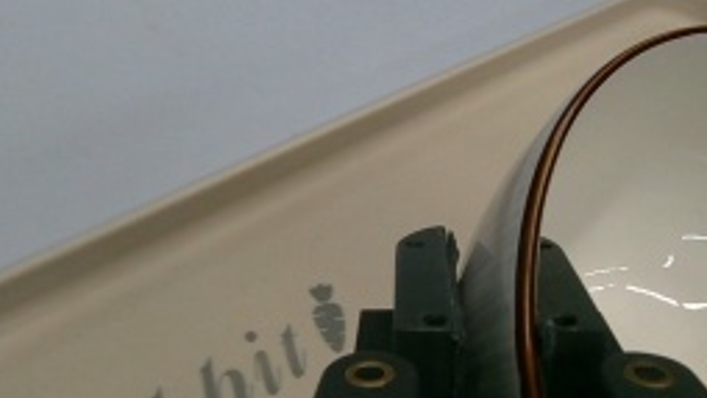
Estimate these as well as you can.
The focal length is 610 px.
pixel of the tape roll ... not found
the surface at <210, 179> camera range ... 17.2 cm
